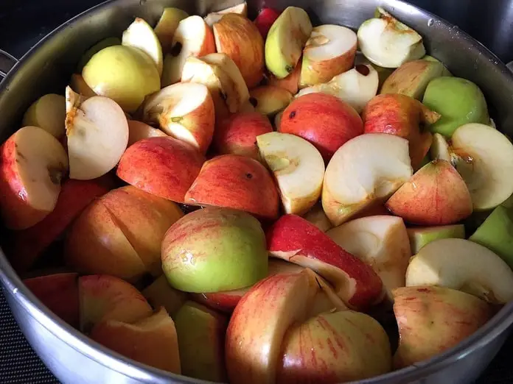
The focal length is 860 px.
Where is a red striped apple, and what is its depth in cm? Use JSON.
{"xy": [235, 186], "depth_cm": 53.3}
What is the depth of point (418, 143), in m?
0.589
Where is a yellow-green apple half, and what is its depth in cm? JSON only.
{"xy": [121, 234], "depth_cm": 52.2}
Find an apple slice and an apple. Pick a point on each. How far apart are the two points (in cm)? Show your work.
Apple slice: at (364, 174), depth ≈ 55.5 cm
Apple: at (434, 321), depth ≈ 47.4 cm
Offset across the image ≈ 8.7 cm
Depth offset = 55.5 - 47.4 = 8.1 cm
Straight-line distance = sqrt(offset across the image^2 + depth offset^2) = sqrt(8.7^2 + 8.1^2) = 11.9 cm
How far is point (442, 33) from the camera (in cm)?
64.9
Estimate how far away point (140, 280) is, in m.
0.539
